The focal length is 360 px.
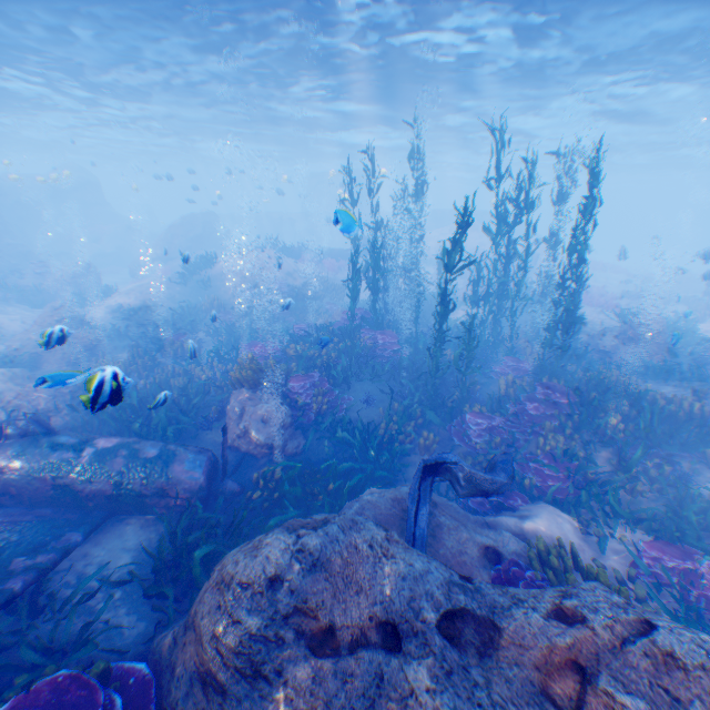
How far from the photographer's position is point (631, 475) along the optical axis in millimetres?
7891

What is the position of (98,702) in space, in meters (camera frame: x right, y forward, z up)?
(-2.74, 3.79, -3.72)

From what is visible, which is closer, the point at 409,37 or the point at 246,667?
the point at 246,667

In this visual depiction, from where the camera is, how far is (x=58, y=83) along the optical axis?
68.9 feet

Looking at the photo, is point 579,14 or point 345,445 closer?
point 345,445

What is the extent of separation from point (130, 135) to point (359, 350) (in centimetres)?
3787

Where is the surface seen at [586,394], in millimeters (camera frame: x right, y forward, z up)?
(6673, 10242, -1136)

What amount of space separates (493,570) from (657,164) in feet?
207

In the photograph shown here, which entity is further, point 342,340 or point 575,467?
point 342,340

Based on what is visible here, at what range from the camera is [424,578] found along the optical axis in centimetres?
407

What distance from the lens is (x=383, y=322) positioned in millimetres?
13688

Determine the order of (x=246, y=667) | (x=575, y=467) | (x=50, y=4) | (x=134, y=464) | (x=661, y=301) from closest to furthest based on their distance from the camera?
(x=246, y=667) → (x=134, y=464) → (x=575, y=467) → (x=50, y=4) → (x=661, y=301)

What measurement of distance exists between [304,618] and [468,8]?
60.5 ft

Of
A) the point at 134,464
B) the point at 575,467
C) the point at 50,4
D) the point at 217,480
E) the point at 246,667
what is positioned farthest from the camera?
the point at 50,4

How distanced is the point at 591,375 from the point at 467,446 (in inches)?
238

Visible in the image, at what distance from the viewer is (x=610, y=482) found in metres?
7.65

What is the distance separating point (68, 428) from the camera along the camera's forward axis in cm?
904

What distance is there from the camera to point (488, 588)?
3986 millimetres

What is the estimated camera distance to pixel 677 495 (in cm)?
696

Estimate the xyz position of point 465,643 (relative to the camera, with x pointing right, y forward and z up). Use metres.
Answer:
(1.09, 3.52, -2.86)

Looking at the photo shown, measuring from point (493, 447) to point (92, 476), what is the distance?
8.95m

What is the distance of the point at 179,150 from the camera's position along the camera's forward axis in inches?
1657

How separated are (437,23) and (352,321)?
12220 mm
